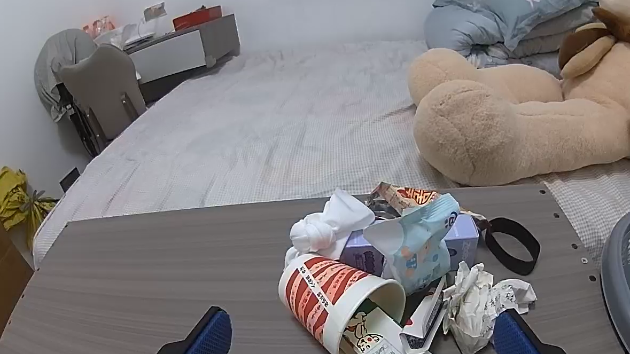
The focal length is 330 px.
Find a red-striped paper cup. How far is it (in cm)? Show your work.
Position in the image: (323, 291)
Opposite edges: (309, 332), (363, 271)
Apparent span = √((363 - 309)² + (332 - 271)²) = 81 px
Actual span ≈ 5.9 cm
Depth = focal length × actual span / apparent span = 330 × 5.9 / 81 = 24.0 cm
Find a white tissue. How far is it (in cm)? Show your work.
Position in the image: (323, 233)
Opposite edges: (305, 216), (341, 250)
Apparent span = √((341 - 305)² + (250 - 216)²) = 50 px
Actual span ≈ 4.1 cm
Depth = focal length × actual span / apparent span = 330 × 4.1 / 50 = 27.1 cm
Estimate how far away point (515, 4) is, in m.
0.84
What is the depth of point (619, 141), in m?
0.52
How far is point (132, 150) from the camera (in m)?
0.81
